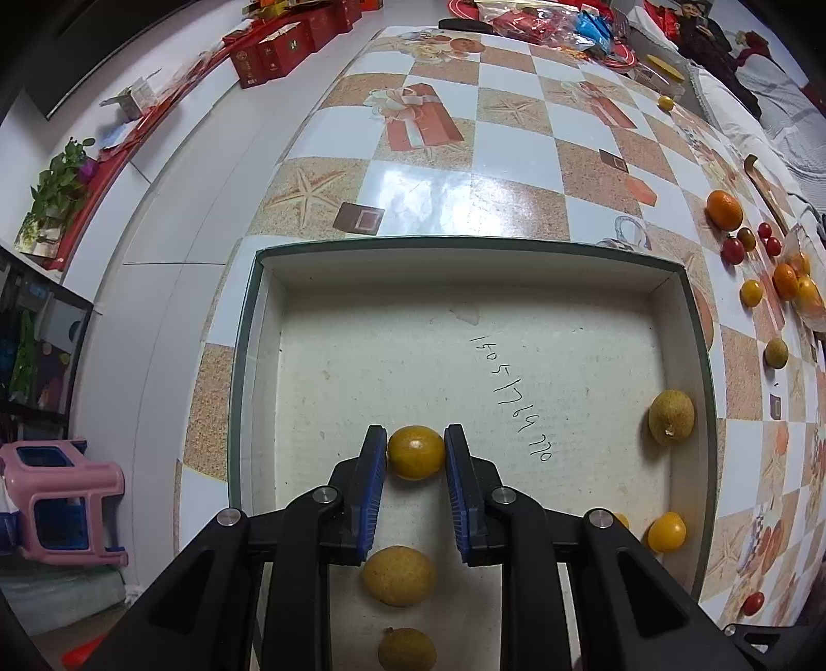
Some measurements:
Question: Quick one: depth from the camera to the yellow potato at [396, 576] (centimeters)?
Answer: about 9.3 centimetres

